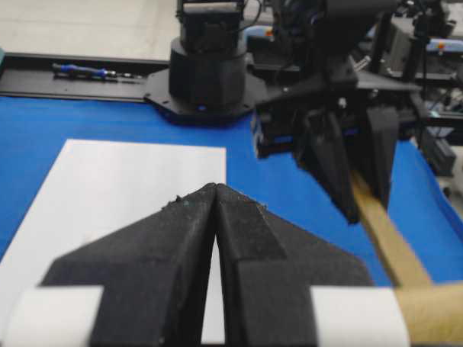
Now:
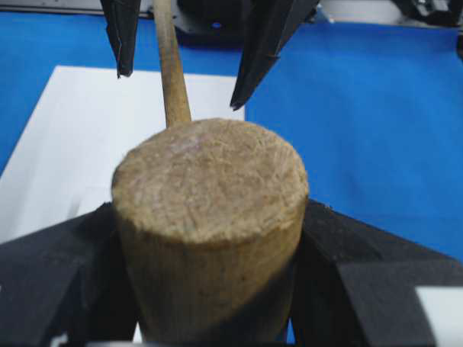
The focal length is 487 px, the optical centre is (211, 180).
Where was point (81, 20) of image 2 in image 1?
[87, 105]
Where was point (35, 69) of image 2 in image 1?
[49, 141]
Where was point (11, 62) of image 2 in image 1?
[28, 136]
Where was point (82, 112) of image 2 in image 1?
[89, 175]
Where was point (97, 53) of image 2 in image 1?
[101, 129]
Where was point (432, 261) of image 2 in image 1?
on the gripper
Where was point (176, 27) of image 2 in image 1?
[168, 109]
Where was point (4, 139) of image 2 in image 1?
[23, 196]
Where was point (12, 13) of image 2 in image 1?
[29, 99]
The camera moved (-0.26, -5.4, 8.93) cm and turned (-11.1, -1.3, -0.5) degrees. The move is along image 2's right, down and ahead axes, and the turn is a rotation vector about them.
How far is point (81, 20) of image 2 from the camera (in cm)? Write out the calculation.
Same point in image 1: (87, 105)
Lens distortion: small
Corrected for the turn = (87, 105) rotated by (11.1, 1.3, 0.5) degrees = (94, 4)
Parallax in y = 4 − 20 = -16 px
Pixels from centre = 4 − 180 = -176 px
Depth = (focal length × move down − pixels from centre × move ahead) ÷ parallax = (487 × (-5.4) − (-176) × 8.93) ÷ (-16) = (-2629.8 − (-1571.68)) ÷ (-16) = -1058.12 ÷ (-16) = 66.1 cm
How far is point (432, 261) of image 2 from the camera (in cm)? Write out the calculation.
Same point in image 1: it moves with the camera, so can't triangulate
Estimated depth ≈ 9.3 cm
